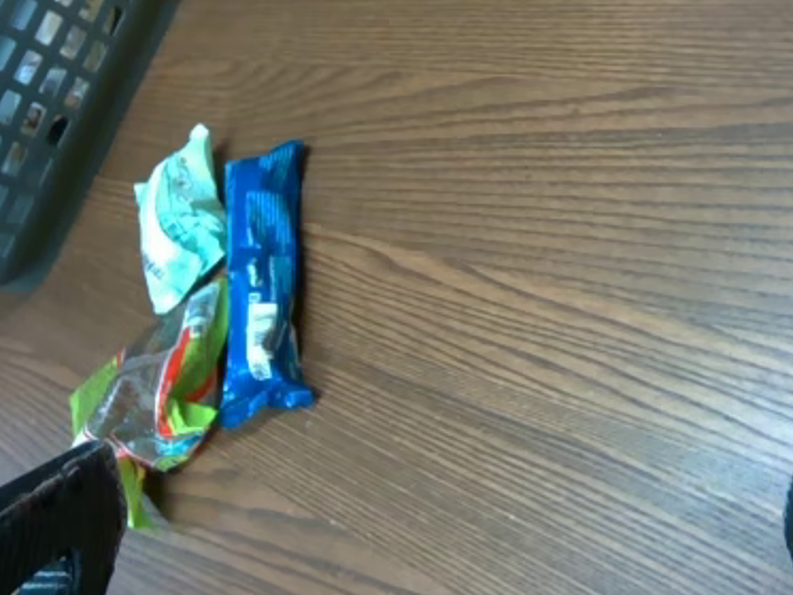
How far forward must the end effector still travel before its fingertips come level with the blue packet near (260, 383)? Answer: 25.9 centimetres.
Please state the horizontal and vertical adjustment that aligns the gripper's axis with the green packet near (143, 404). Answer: Left by 18.9 centimetres and down by 20.1 centimetres.
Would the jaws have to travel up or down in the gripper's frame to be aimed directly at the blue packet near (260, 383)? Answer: Down.
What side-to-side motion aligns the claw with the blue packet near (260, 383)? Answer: Left by 11.4 centimetres.
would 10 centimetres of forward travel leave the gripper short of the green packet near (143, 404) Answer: Yes.
